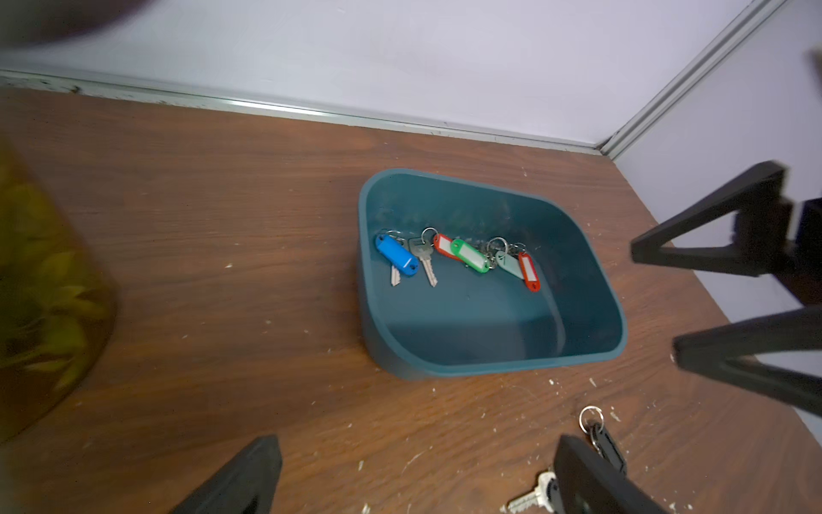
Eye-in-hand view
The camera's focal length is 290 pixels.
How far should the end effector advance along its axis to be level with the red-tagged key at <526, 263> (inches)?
9.9 in.
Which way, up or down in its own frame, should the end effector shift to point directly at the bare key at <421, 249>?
Down.
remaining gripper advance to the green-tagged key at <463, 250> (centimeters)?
22.6 cm.
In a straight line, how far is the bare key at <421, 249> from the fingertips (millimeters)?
220 mm.
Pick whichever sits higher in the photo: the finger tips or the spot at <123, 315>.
The spot at <123, 315>.
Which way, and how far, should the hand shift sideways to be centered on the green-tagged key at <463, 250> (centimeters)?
5.6 cm right.
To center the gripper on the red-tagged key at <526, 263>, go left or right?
Right.
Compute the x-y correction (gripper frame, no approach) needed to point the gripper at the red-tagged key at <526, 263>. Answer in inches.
5.4 in right / 2.1 in down.
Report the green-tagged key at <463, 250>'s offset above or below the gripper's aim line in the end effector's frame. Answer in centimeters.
2.9 cm down.
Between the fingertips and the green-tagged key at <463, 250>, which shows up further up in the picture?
The green-tagged key at <463, 250>.
